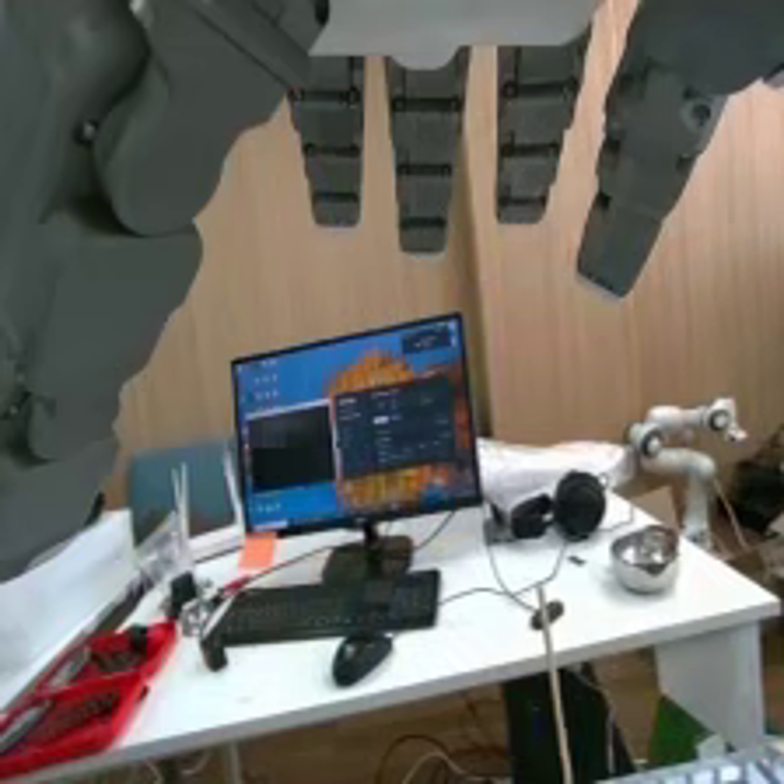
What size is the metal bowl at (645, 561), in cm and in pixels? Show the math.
True size ~ 10.4 cm
Endpoints: (645, 530), (645, 593)
Apparent size = 593 - 530 = 63 px
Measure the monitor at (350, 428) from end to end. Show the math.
True size ~ 54.2 cm
Endpoints: (239, 442), (472, 413)
Apparent size = sqrt((472 - 239)**2 + (442 - 413)**2) = 235 px
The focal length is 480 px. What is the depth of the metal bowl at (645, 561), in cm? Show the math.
Distance from the camera = focal length * true size / apparent size = 480 * 10.4 / 63 = 79.2 cm
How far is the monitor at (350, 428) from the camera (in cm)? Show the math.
Distance from the camera = focal length * true size / apparent size = 480 * 54.2 / 235 = 110.7 cm
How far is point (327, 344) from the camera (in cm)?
111.2
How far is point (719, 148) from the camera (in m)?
2.720
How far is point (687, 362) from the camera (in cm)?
276.2
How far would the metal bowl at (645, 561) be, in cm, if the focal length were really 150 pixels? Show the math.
Distance from the camera = focal length * true size / apparent size = 150 * 10.4 / 63 = 24.8 cm
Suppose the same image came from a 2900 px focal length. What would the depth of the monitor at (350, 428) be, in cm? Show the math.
Distance from the camera = focal length * true size / apparent size = 2900 * 54.2 / 235 = 668.9 cm
